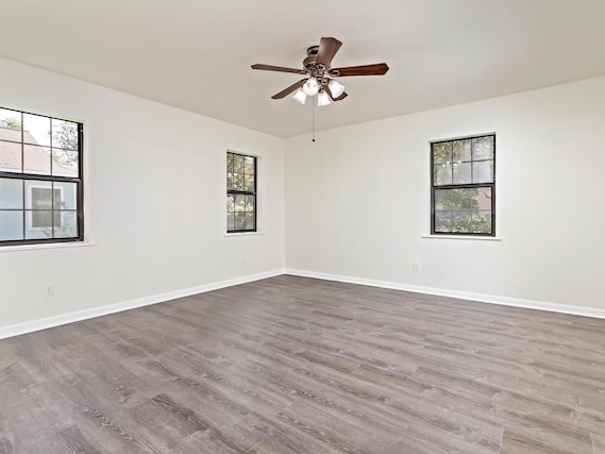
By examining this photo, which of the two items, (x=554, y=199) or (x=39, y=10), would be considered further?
(x=554, y=199)

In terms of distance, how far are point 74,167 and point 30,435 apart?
2.88 meters

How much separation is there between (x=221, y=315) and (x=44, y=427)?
2.10m

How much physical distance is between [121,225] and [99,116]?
4.26 feet

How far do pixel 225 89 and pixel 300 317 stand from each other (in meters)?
2.80

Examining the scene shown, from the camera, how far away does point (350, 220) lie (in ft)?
18.6

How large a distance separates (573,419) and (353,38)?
3023mm

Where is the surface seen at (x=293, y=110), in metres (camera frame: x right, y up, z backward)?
(-0.13, 1.66, -4.70)

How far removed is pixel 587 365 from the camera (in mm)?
2630

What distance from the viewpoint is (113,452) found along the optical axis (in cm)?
160

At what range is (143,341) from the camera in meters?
3.00

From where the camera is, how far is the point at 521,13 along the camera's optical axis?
2.53 m

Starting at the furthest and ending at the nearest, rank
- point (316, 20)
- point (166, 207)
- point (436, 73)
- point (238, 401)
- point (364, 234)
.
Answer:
1. point (364, 234)
2. point (166, 207)
3. point (436, 73)
4. point (316, 20)
5. point (238, 401)

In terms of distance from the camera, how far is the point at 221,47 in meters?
2.92

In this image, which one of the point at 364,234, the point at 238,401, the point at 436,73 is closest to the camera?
the point at 238,401

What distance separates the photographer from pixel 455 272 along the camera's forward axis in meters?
4.72

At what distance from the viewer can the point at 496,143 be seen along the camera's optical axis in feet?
14.4

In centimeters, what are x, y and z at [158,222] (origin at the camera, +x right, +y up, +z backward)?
(-194, 6, -440)

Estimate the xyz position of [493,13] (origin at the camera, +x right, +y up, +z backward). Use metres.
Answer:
(1.42, 1.60, -2.53)

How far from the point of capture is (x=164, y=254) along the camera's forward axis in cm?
447

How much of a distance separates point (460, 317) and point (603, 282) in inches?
63.4

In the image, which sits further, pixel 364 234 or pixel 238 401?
pixel 364 234
